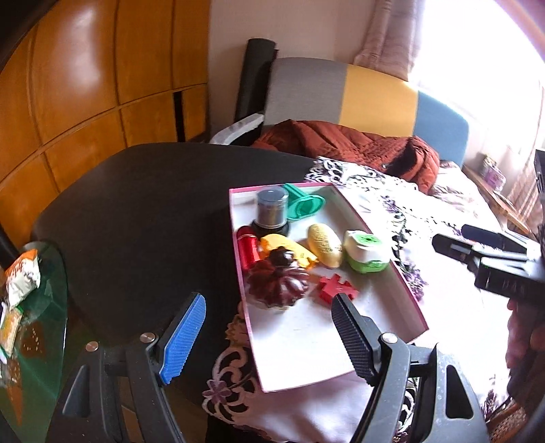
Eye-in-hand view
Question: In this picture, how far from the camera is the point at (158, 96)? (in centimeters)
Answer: It's roughly 76.9 centimeters from the lens.

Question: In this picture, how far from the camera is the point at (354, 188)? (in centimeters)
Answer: It's roughly 41.5 centimeters from the lens.

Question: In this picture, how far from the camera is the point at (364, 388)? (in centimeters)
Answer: It's roughly 15.3 centimeters from the lens.

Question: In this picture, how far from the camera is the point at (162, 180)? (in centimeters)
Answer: It's roughly 41.9 centimeters from the lens.

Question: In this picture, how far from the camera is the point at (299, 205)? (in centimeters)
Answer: It's roughly 31.3 centimeters from the lens.

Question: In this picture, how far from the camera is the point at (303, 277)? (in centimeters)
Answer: It's roughly 21.1 centimeters from the lens.

